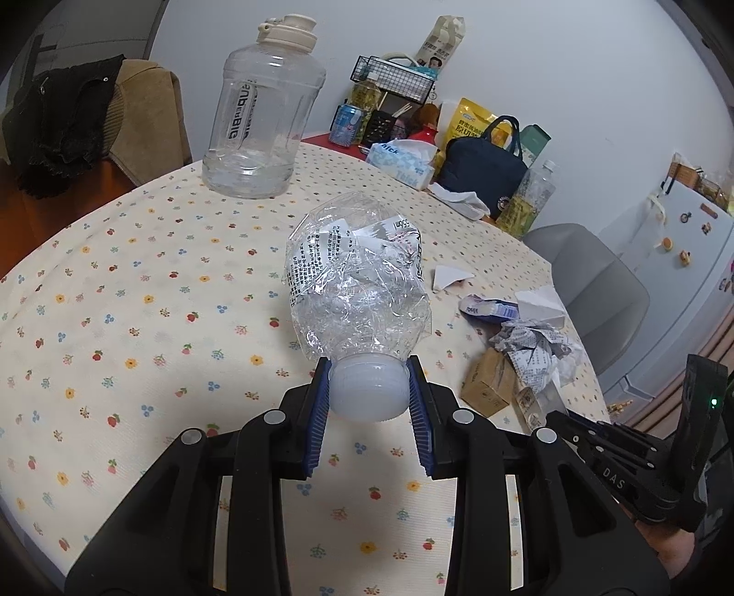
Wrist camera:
greater camera distance (point x=275, y=102, point x=332, y=136): point x=332, y=136
depth at point x=550, y=308: 22.7 cm
shallower of point x=417, y=411 and point x=263, y=141: point x=417, y=411
excess range of point x=326, y=112 relative to point x=396, y=302: 76.8 cm
straight-line distance point x=263, y=141 to point x=550, y=308: 34.4 cm
